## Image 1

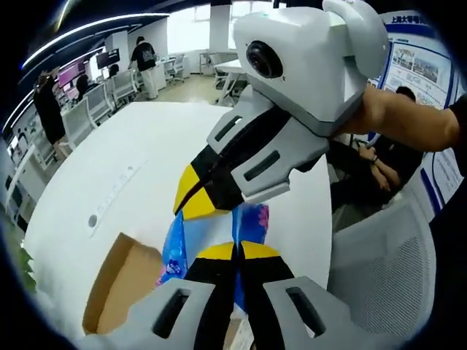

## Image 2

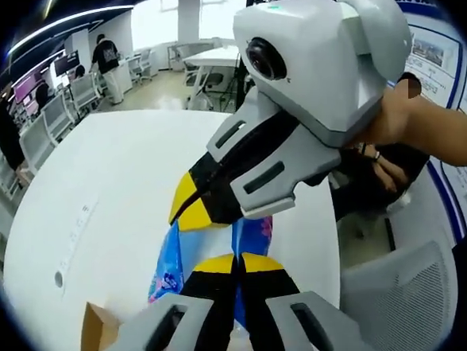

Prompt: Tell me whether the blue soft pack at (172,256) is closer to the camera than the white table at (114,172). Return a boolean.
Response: true

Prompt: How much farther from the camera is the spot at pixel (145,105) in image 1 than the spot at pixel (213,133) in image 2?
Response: 24 centimetres

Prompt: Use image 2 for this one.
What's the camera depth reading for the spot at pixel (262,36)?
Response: 5 centimetres

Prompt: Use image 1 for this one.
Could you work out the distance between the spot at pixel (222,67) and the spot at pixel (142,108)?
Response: 149 centimetres

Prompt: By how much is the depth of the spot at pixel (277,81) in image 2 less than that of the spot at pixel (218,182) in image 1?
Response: 4 centimetres

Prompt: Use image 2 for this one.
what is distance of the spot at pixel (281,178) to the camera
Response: 9 centimetres

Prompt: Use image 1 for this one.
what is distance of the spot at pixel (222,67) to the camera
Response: 172 centimetres

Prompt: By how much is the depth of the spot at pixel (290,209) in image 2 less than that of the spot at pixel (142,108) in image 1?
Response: 38 centimetres

